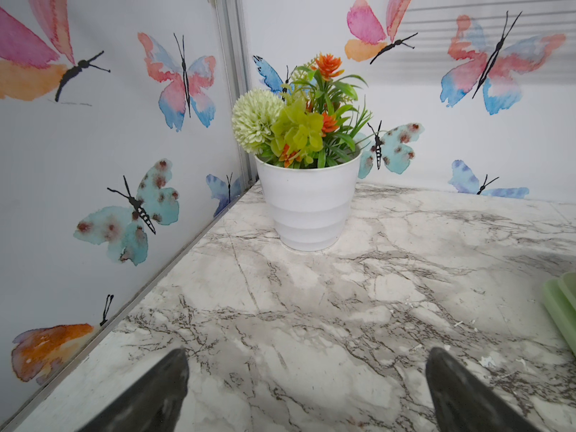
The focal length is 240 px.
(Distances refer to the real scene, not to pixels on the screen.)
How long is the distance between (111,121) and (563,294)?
0.490m

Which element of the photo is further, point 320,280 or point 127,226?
point 127,226

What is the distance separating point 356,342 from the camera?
0.213 meters

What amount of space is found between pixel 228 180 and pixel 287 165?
28.6 centimetres

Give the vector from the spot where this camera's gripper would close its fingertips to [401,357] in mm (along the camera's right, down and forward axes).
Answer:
(91, 61, 104)

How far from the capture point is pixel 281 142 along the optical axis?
9.02 inches

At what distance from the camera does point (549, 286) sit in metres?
0.211

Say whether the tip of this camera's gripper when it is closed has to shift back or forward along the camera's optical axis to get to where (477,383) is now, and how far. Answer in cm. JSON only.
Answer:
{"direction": "back", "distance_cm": 2.9}

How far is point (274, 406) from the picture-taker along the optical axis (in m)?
0.180

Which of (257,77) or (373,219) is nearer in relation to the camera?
(373,219)

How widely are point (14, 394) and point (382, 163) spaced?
1.839 feet

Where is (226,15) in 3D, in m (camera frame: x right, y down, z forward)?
(-0.102, -0.316, 0.421)

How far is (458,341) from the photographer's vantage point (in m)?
0.202

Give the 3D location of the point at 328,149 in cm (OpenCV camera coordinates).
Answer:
(4.2, -6.3, 24.6)

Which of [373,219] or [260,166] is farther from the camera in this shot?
[373,219]

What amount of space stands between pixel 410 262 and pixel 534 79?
32.8 centimetres

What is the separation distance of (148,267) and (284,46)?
0.405m

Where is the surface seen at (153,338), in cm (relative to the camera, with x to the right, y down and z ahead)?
(-12.5, 10.7, 23.2)

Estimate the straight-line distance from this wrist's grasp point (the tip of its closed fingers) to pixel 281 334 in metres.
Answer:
0.141

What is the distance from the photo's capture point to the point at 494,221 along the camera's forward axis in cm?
34.1

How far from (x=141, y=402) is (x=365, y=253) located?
267mm

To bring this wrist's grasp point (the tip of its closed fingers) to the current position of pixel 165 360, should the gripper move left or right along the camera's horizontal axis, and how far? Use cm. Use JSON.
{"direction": "left", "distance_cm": 5.0}

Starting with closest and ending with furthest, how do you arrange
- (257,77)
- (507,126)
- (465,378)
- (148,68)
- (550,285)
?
(465,378)
(550,285)
(148,68)
(507,126)
(257,77)

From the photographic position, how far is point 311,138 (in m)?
0.199

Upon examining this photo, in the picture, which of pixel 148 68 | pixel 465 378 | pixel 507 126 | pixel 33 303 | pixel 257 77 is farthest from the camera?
pixel 257 77

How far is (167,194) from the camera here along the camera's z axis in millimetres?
378

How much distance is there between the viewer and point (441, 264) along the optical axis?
277 mm
